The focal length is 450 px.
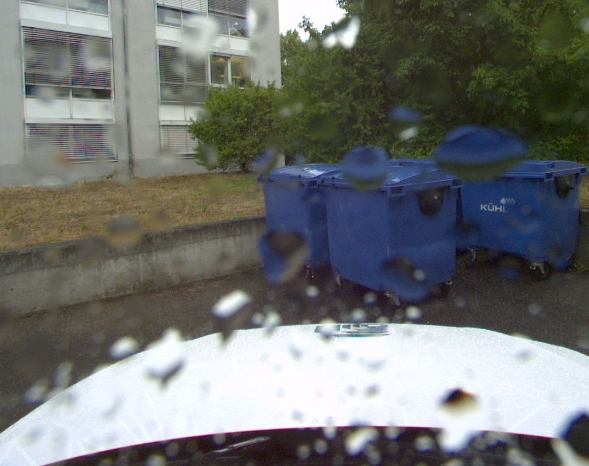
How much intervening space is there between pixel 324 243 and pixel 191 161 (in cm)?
1450

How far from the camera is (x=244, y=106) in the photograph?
1421 cm

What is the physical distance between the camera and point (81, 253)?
503cm

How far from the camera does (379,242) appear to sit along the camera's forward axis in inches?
164

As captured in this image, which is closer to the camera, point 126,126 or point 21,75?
point 21,75

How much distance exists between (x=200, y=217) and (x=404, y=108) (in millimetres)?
5033

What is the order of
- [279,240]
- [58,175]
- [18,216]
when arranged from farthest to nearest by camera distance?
[58,175]
[18,216]
[279,240]

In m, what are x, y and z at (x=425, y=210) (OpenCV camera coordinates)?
(1.29, -0.21, 4.26)

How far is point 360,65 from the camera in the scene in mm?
9362

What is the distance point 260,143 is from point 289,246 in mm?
11047

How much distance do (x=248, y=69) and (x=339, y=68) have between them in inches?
598

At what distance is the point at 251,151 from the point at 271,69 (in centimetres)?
778

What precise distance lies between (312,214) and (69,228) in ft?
10.6

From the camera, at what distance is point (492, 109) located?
35.4 ft

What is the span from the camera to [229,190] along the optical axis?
10437 mm

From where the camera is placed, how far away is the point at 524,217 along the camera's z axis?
4.78m

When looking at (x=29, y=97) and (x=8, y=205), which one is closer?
(x=8, y=205)

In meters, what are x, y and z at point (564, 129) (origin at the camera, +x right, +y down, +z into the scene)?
(6.02, -2.21, 9.13)

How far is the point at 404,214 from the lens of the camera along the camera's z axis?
13.4 ft

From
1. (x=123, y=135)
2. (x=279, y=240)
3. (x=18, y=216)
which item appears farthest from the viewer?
(x=123, y=135)

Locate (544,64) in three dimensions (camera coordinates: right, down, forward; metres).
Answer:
(4.33, -2.82, 6.96)

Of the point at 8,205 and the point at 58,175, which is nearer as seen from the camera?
the point at 8,205

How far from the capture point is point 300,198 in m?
5.22
